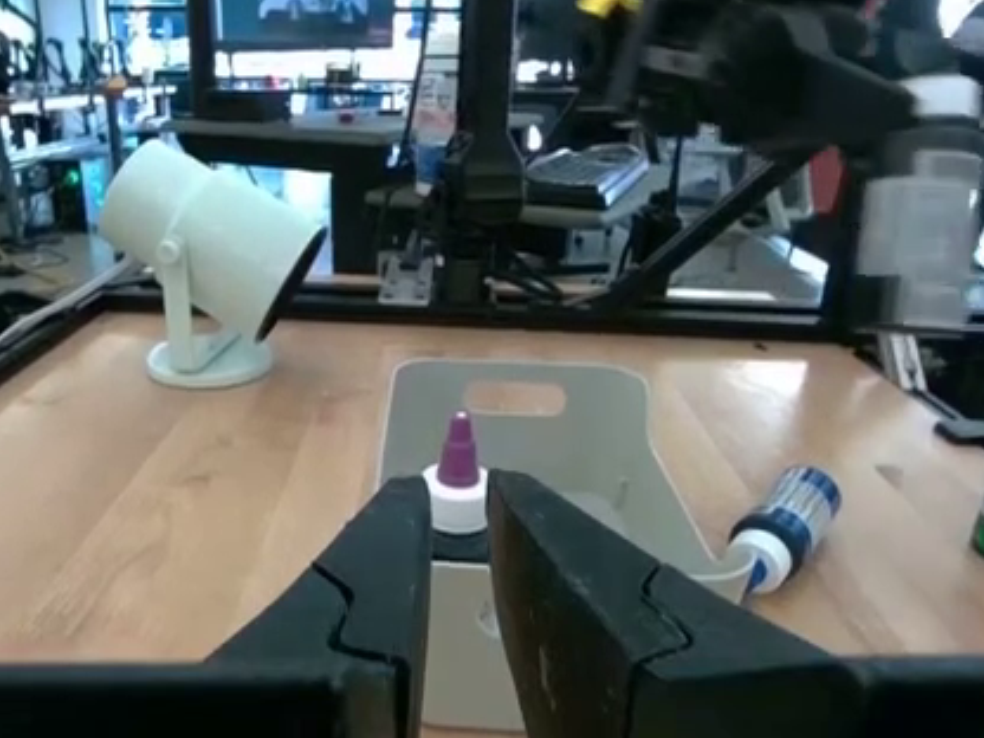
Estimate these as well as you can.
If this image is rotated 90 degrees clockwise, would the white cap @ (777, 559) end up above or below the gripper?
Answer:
below
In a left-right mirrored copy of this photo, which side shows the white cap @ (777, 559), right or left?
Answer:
left
